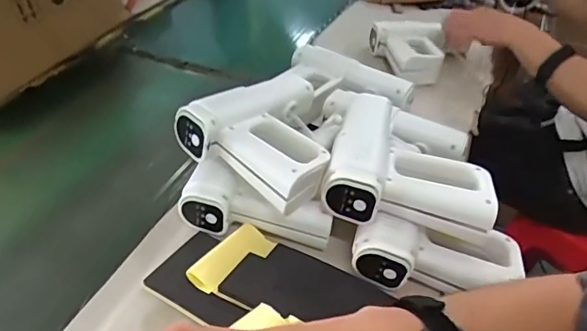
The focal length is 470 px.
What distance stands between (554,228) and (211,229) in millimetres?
811

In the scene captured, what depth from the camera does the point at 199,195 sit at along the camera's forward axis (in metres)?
0.54

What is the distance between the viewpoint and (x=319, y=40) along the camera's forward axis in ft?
3.33

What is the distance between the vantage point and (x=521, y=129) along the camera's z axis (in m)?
0.93

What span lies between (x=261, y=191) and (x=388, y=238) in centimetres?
14.9

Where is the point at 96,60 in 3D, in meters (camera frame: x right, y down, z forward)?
(-0.372, -0.198, 0.887)

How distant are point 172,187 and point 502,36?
0.67 meters

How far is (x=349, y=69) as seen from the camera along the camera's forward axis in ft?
2.65

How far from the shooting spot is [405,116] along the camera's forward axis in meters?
0.70

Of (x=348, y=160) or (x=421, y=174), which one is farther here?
(x=421, y=174)

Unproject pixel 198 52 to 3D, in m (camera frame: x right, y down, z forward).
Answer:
(-0.266, -0.317, 1.312)

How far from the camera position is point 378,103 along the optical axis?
0.62 meters

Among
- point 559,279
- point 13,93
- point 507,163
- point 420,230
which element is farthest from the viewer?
point 507,163

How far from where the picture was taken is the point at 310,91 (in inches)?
26.33

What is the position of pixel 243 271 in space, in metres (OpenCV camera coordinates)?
(-0.053, 0.113, 0.505)

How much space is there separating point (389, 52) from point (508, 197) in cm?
40.7

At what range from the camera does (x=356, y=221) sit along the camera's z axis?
0.52 meters

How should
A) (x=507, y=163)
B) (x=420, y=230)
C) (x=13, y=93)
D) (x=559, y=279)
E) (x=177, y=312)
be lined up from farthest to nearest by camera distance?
(x=507, y=163) → (x=13, y=93) → (x=420, y=230) → (x=177, y=312) → (x=559, y=279)

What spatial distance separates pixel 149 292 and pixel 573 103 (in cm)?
69.9

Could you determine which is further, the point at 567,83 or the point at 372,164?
the point at 567,83

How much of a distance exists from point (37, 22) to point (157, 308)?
1.701 feet

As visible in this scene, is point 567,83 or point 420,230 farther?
point 567,83

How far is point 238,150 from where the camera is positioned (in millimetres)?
528
